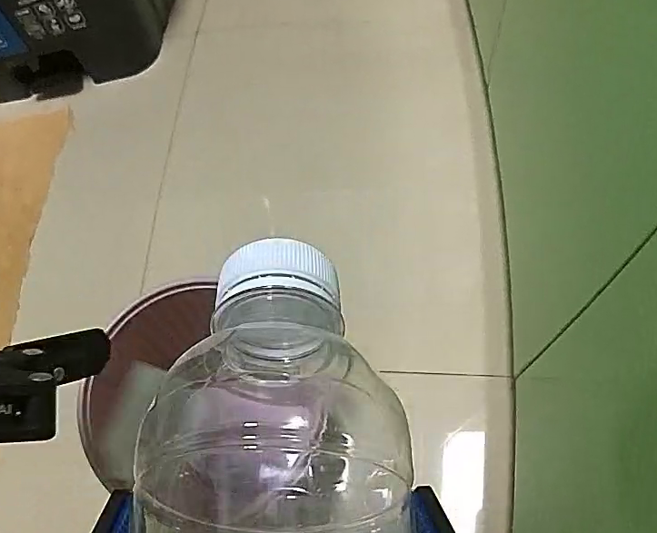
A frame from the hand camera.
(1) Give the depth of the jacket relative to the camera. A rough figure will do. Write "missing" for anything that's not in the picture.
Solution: missing
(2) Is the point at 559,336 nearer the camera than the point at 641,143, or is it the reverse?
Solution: the point at 641,143
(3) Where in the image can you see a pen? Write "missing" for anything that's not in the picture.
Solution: missing
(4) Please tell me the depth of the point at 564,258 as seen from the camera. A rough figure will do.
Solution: 42 centimeters
